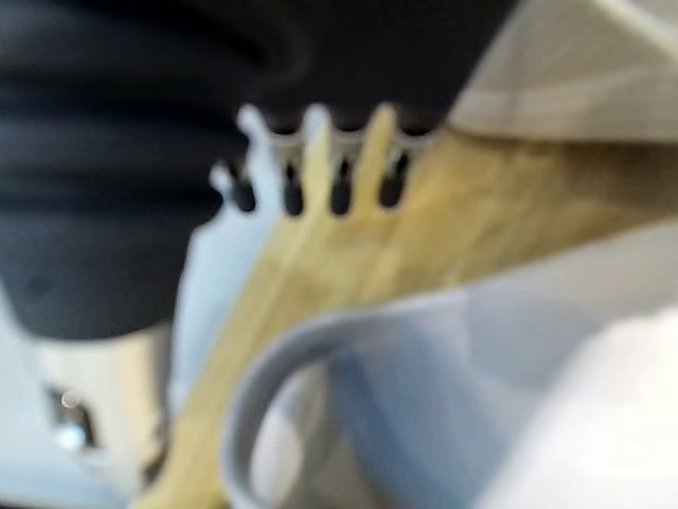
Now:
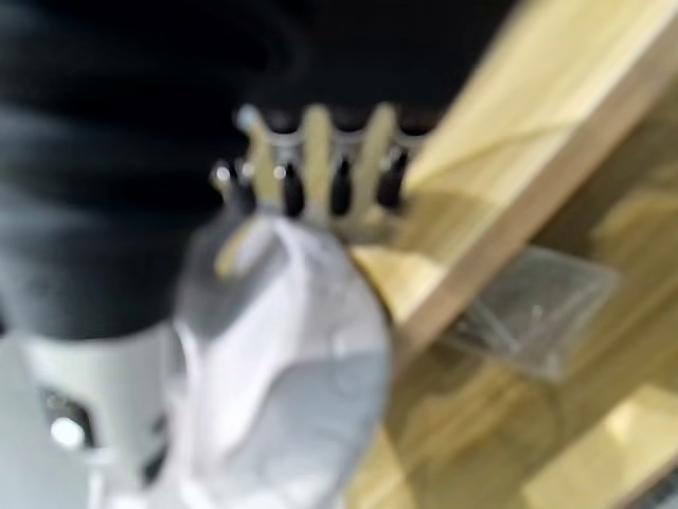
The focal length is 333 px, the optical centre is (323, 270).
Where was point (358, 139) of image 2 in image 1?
on the gripper
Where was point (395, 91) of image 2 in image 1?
on the gripper
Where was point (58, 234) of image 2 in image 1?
on the gripper
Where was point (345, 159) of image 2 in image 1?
on the gripper
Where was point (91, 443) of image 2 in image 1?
on the gripper
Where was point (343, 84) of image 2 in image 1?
on the gripper
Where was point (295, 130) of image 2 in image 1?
on the gripper
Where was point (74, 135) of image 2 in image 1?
on the gripper
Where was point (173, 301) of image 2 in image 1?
on the gripper
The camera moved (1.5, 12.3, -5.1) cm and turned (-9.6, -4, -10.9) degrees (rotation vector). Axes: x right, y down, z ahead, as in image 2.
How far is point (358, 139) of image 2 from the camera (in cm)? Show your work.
Same point in image 1: it moves with the camera, so can't triangulate
Estimated depth ≈ 9.9 cm
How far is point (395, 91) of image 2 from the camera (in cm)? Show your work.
Same point in image 1: it moves with the camera, so can't triangulate
Estimated depth ≈ 6.5 cm
